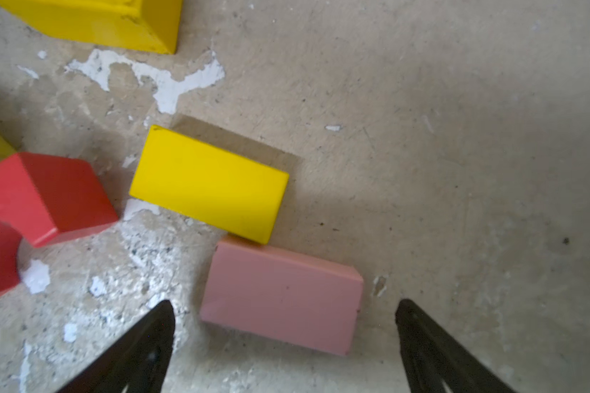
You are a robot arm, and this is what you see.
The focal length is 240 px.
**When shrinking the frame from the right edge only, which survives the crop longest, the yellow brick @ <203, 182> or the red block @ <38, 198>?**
The red block

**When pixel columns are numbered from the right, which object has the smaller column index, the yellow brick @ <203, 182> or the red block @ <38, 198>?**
The yellow brick

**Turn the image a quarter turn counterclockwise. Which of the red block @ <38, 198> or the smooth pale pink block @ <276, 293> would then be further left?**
The red block

